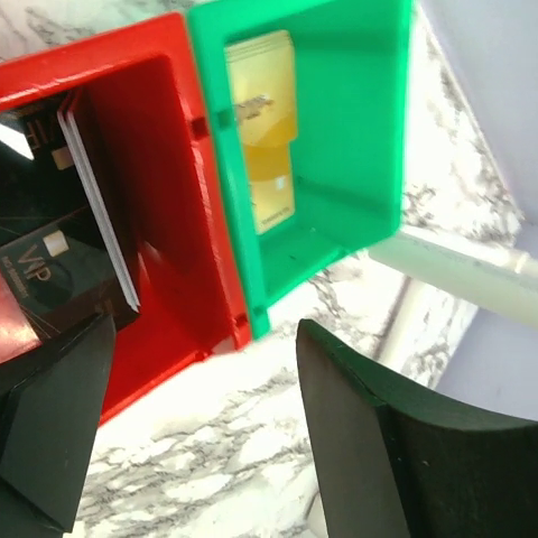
How far to the left or right of where the gripper is pointing is the tan-gold credit card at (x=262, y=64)? Roughly is fine. Reply in plain English. The off-center distance of the tan-gold credit card from the gripper centerline is 3 centimeters right.
Would the hand remain short of the tan-gold credit card following a 40 centimeters forward move along its axis? (Y/N) N
